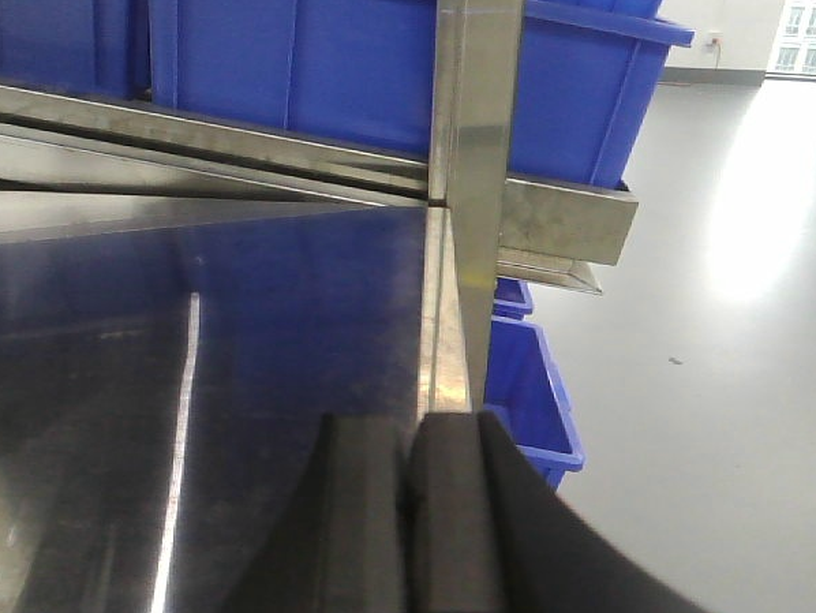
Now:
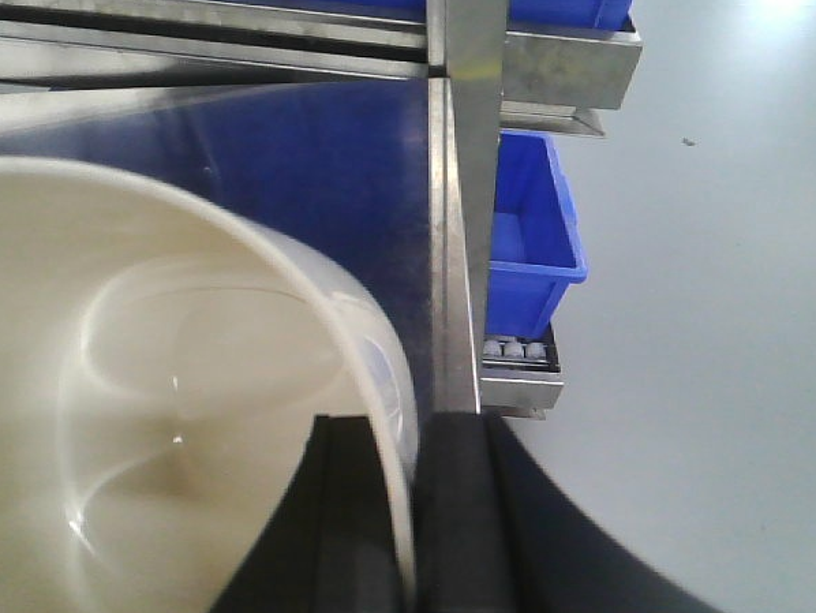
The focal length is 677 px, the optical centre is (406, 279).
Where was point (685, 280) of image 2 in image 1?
[683, 498]
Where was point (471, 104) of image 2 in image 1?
[469, 237]
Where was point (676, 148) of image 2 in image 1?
[662, 365]
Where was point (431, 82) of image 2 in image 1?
[431, 210]
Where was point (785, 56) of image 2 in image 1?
[760, 292]
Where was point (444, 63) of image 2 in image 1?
[444, 195]
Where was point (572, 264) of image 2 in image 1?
[567, 449]
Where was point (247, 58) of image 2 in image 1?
[251, 179]
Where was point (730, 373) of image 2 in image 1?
[741, 606]
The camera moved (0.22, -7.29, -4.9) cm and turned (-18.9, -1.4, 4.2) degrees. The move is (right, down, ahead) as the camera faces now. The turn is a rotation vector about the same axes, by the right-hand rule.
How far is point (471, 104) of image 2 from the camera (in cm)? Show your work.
In image 1: (469, 237)
Lens distortion: small
With the camera's turn undone = (469, 237) rotated by (18.9, 1.4, -4.2) degrees = (479, -7)
Parallax in y = -7 − 104 = -111 px
Pixels from centre = -7 − 279 = -286 px
Depth = (focal length × move down − pixels from centre × move ahead) ÷ parallax = (677 × (-7.29) − (-286) × (-4.9)) ÷ (-111) = (-4935.33 − 1401.4) ÷ (-111) = -6336.73 ÷ (-111) = 57.1 cm
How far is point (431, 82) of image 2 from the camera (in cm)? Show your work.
In image 1: (431, 210)
Lens distortion: small
With the camera's turn undone = (431, 210) rotated by (18.9, 1.4, -4.2) degrees = (437, -35)
Parallax in y = -35 − 82 = -117 px
Pixels from centre = -35 − 279 = -314 px
Depth = (focal length × move down − pixels from centre × move ahead) ÷ parallax = (677 × (-7.29) − (-314) × (-4.9)) ÷ (-117) = (-4935.33 − 1538.6) ÷ (-117) = -6473.93 ÷ (-117) = 55.3 cm
